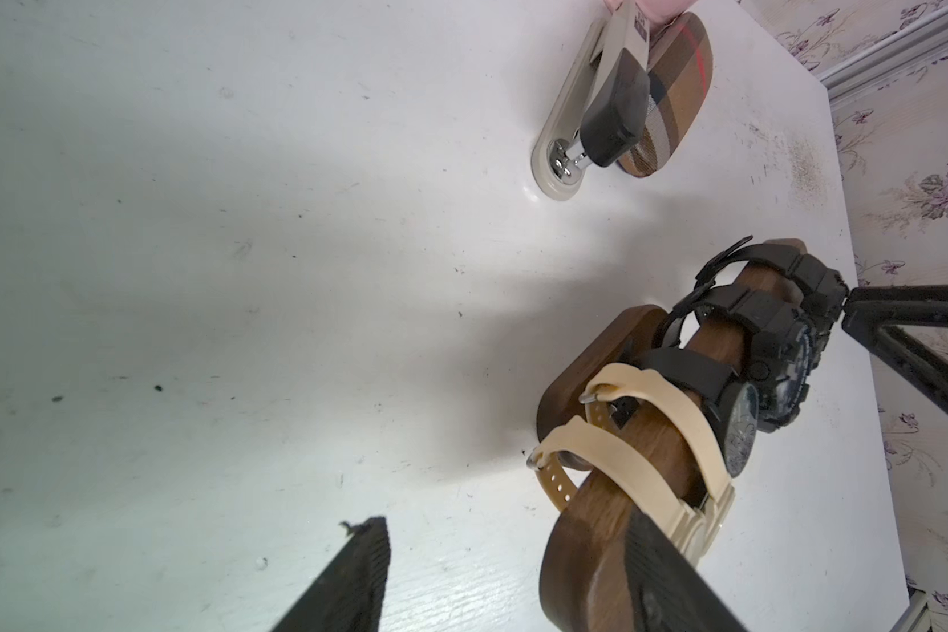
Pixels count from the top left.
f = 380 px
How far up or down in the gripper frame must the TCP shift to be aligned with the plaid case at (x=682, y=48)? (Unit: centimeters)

up by 12.7 centimeters

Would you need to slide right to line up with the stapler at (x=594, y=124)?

yep

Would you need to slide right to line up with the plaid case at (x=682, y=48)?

yep

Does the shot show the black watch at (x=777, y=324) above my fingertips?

yep

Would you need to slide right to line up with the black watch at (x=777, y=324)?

yep

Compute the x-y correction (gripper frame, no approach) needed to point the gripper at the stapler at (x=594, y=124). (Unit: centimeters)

right by 4.5 centimeters and up by 8.2 centimeters

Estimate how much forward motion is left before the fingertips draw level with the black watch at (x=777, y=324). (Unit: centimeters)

9.7 centimeters

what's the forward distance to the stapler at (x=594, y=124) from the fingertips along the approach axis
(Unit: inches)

6.5 inches

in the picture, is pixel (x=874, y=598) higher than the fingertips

nope

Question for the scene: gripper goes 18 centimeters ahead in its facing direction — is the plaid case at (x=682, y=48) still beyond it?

yep

